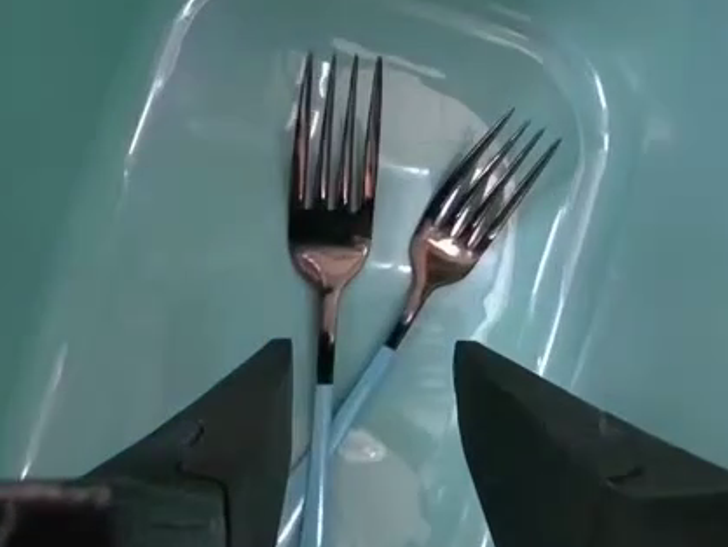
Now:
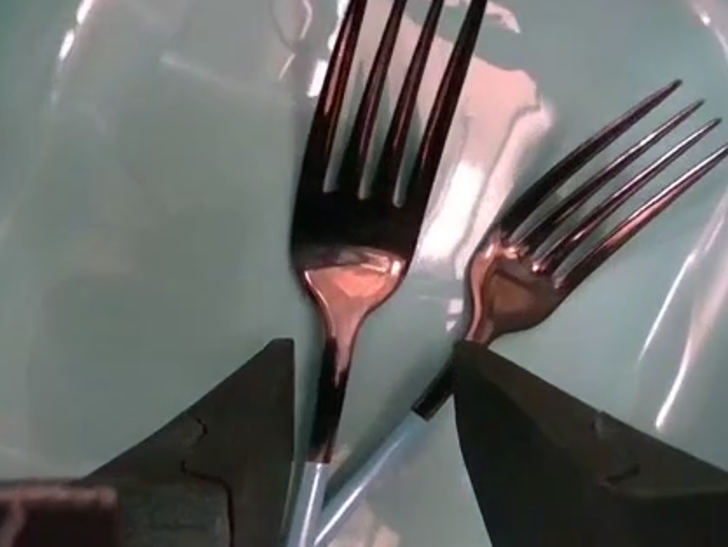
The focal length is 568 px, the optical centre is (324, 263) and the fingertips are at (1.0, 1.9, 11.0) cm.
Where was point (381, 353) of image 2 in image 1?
[357, 309]
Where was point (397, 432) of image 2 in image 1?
[375, 362]
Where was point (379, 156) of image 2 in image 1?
[337, 182]
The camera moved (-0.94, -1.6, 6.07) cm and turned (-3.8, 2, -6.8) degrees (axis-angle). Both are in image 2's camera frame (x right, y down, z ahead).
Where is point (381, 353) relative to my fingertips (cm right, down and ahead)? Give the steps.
In image 1: (357, 309)
Lens distortion: small
Without the rotation = (357, 309) rotated by (3.8, -2, 6.8) degrees = (334, 274)
Parallax in y = 274 − 353 = -79 px
Pixels from centre = 274 − 263 = 11 px
Depth = (focal length × move down − pixels from centre × move ahead) / parallax = (568 × (-1.6) − 11 × 6.07) / (-79) = (-908.8 − 66.77) / (-79) = -975.57 / (-79) = 12.3 cm
Right of the camera = (x − centre x) × depth / focal length = (381 − 324) × 12.3 / 568 = 1.2 cm
Down from the camera = (y − centre y) × depth / focal length = (353 − 263) × 12.3 / 568 = 1.9 cm
From the fingertips = (right, down, depth) − fingertips = (1.2, 1.9, 12.3) − (1.0, 1.9, 11.0) = (0.2, 0.0, 1.3) cm
Between the fingers? maybe
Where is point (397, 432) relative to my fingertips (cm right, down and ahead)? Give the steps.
In image 1: (375, 362)
Lens distortion: small
Without the rotation = (375, 362) rotated by (3.8, -2, 6.8) degrees = (345, 328)
Parallax in y = 328 − 432 = -104 px
Pixels from centre = 328 − 263 = 65 px
Depth = (focal length × move down − pixels from centre × move ahead) / parallax = (568 × (-1.6) − 65 × 6.07) / (-104) = (-908.8 − 394.55) / (-104) = -1303.35 / (-104) = 12.5 cm
Right of the camera = (x − centre x) × depth / focal length = (397 − 324) × 12.5 / 568 = 1.6 cm
Down from the camera = (y − centre y) × depth / focal length = (432 − 263) × 12.5 / 568 = 3.7 cm
From the fingertips = (right, down, depth) − fingertips = (1.6, 3.7, 12.5) − (1.0, 1.9, 11.0) = (0.6, 1.8, 1.5) cm
Between the fingers? no
